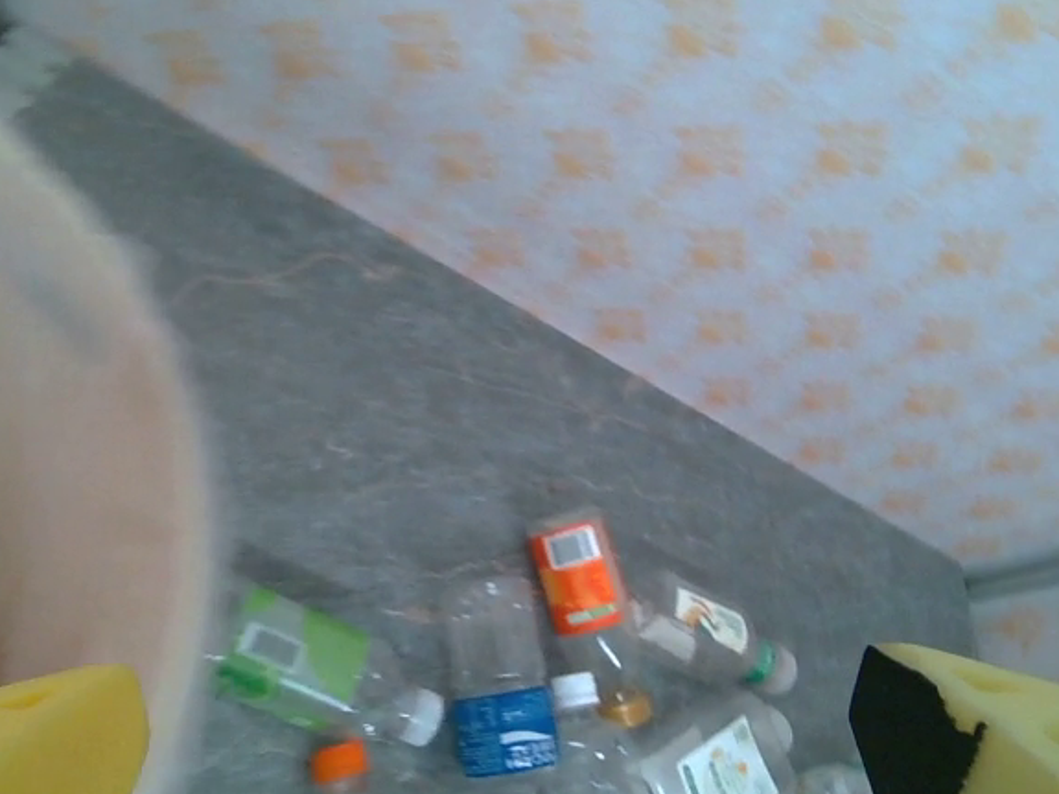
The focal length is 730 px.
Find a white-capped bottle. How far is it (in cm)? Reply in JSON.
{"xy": [297, 662], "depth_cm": 39.1}
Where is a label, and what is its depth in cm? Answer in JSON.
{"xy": [505, 734], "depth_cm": 43.8}
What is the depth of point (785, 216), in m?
0.563
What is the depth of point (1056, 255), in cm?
54.5
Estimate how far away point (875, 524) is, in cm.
85.4
